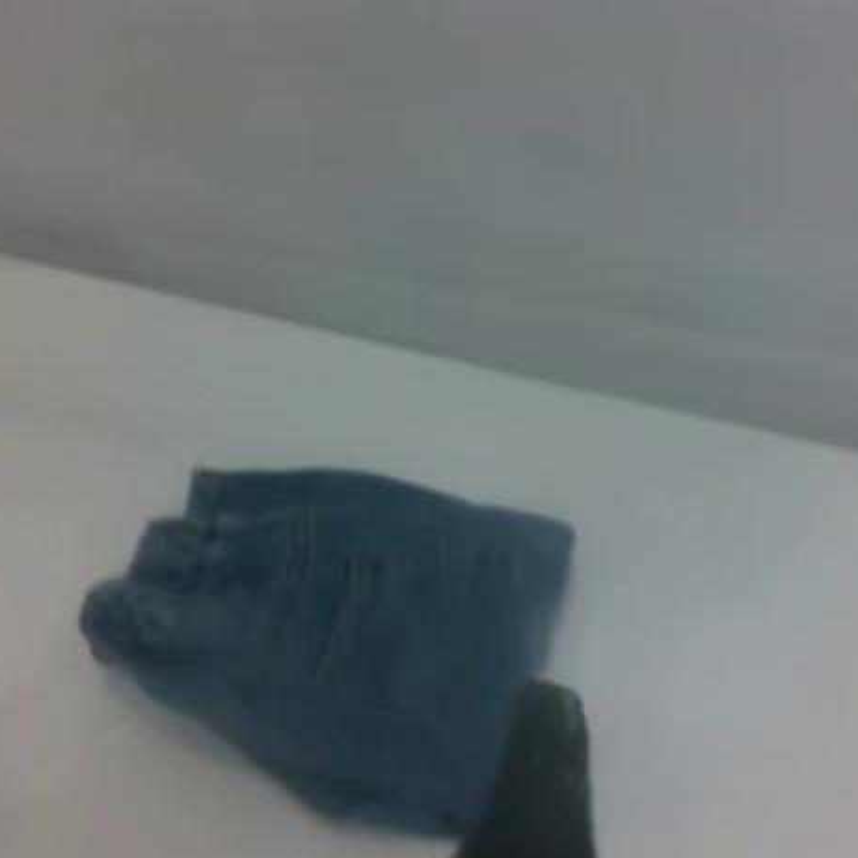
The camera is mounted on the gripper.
Query: In the real world, how wide is the pants? (Unit: centimeters) Reply in plain English.
Result: To fit around the pants, the fingers should spread 24.6cm.
Query: What's the camera depth reading for the pants? (Unit: centimeters) Reply in plain English.
Result: The distance between the camera and the pants comes out to 65.1cm.
